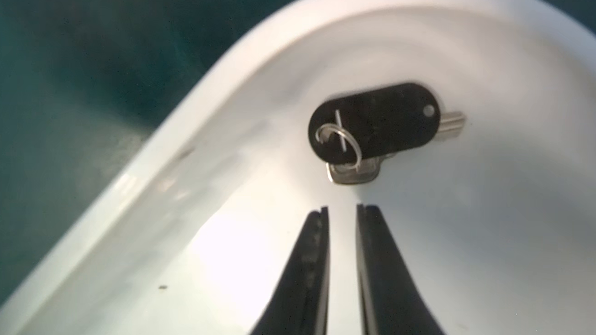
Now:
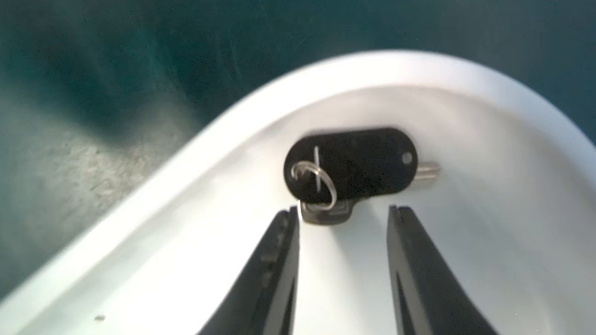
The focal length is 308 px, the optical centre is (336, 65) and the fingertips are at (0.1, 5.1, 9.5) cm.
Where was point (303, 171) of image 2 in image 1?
[328, 133]
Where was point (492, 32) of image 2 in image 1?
out of view
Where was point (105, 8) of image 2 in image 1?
[130, 9]
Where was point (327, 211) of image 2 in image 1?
[356, 170]
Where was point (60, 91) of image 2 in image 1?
[103, 89]
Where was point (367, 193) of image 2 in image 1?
[392, 149]
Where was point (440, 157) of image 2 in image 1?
[463, 105]
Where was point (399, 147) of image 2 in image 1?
[419, 101]
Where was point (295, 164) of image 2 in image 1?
[319, 127]
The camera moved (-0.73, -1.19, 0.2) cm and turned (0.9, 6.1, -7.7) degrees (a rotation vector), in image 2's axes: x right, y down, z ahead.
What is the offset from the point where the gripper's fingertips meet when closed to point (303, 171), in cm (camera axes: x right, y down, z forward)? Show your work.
Match in image 1: (328, 133)
Lens distortion: small
Corrected for the turn = (328, 133) rotated by (-0.9, -6.1, 7.7) degrees = (285, 135)
Disparity in y = 135 - 171 = -36 px
Pixels from centre = 135 - 65 = 70 px
Depth = (focal length * move down - pixels from centre * move ahead) / disparity = (308 * (-1.19) - 70 * 0.2) / (-36) = (-366.52 - 14) / (-36) = -380.52 / (-36) = 10.6 cm
Right of the camera: about -1.1 cm
Down from the camera: about 3.4 cm
From the fingertips = (right, down, depth) - fingertips = (-1.1, 3.4, 10.6) - (0.1, 5.1, 9.5) = (-1.2, -1.7, 1.1) cm
Is that point where the fingertips would close? no
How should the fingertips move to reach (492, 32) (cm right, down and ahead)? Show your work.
Match in image 1: out of view, so can't triangulate
Depth by eye: about 12.9 cm
Right of the camera = (x - centre x) * depth / focal length = (492 - 336) * 12.9 / 308 = 6.5 cm
Down from the camera = (y - centre y) * depth / focal length = (32 - 65) * 12.9 / 308 = -1.4 cm
From the fingertips = (right, down, depth) - fingertips = (6.5, -1.4, 12.9) - (0.1, 5.1, 9.5) = (6.4, -6.5, 3.4) cm
Is that point where the fingertips would close? no
